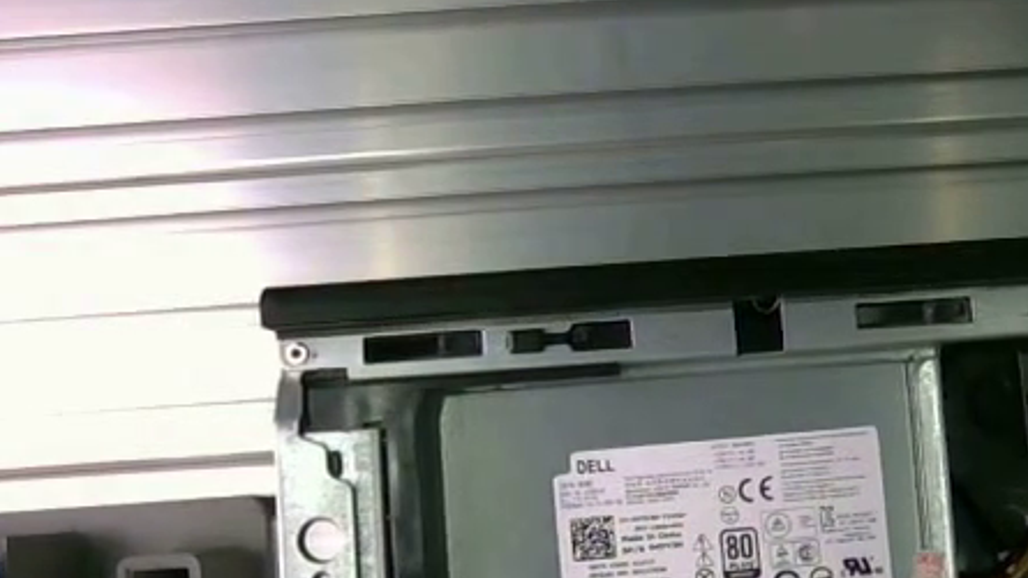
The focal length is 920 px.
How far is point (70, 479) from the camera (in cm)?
37.0
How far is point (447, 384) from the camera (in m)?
0.21
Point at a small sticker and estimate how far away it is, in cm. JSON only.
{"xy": [768, 525], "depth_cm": 21.5}
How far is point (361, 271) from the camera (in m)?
0.38
